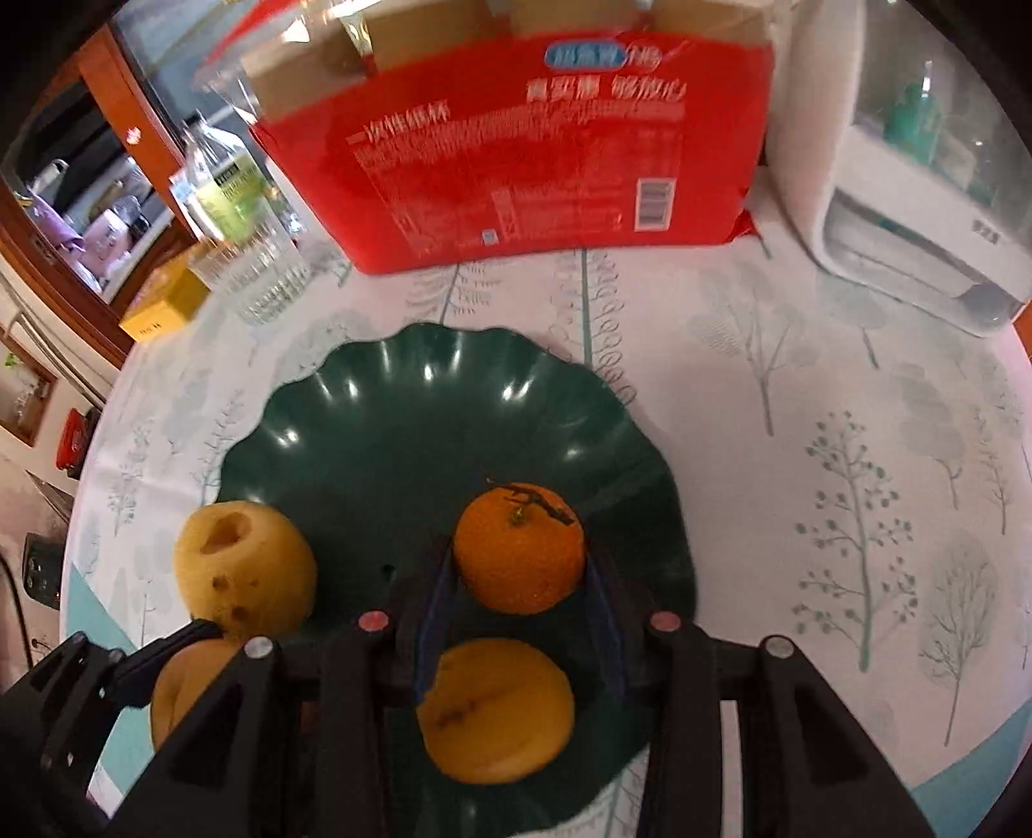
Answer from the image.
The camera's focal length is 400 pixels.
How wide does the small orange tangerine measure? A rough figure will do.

38 mm

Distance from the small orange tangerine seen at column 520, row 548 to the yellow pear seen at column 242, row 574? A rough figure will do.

108 mm

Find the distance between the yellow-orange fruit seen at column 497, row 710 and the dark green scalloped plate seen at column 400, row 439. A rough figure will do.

130 mm

